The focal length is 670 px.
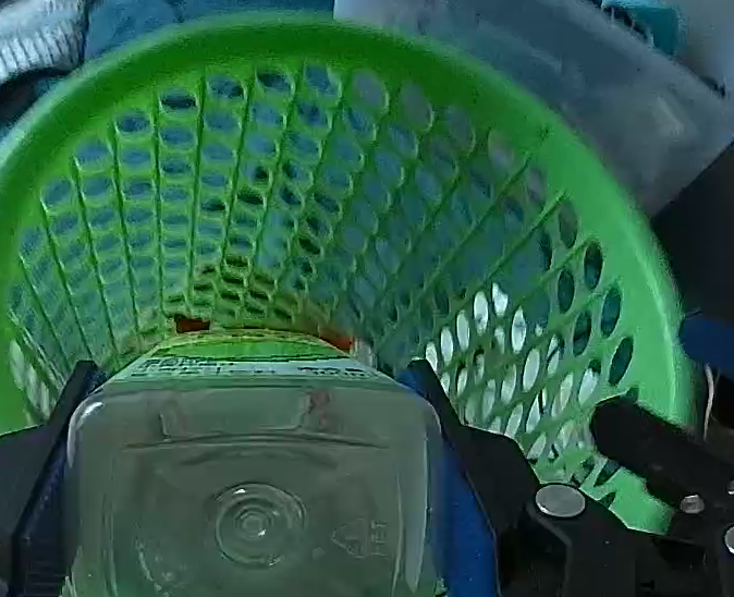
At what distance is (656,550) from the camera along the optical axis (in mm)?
82

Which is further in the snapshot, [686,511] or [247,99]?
[247,99]

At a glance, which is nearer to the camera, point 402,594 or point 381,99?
point 402,594

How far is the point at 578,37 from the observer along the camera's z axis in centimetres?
48.3

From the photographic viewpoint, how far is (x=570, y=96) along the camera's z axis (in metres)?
0.53

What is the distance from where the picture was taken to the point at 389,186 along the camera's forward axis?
0.35 m

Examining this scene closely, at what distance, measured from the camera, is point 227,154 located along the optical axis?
1.016ft

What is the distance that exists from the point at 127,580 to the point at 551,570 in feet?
0.20

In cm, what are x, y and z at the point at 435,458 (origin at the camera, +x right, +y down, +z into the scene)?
(1.1, 2.5, 10.3)

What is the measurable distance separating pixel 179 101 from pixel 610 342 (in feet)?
0.70

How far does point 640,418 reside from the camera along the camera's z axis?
0.17 meters

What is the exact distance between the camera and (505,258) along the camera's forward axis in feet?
1.10

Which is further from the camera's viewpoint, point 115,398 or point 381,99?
point 381,99

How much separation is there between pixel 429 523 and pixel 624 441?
91 millimetres

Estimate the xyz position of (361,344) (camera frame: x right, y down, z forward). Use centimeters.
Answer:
(-0.4, 3.0, 44.1)

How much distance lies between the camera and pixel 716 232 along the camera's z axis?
0.82m

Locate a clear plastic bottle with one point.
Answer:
(256, 528)

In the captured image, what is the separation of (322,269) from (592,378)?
182 millimetres
